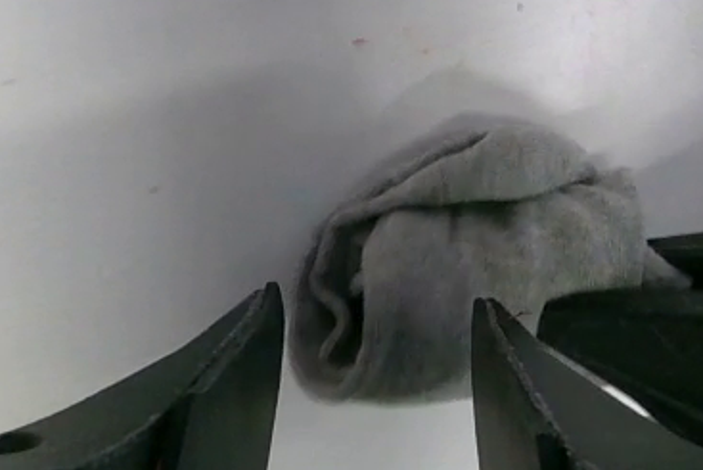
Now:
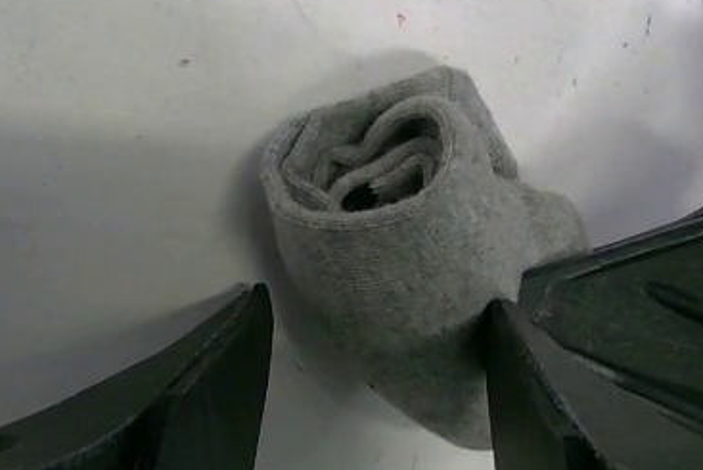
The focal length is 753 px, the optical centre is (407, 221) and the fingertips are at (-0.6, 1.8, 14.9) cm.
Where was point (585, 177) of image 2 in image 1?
[663, 102]
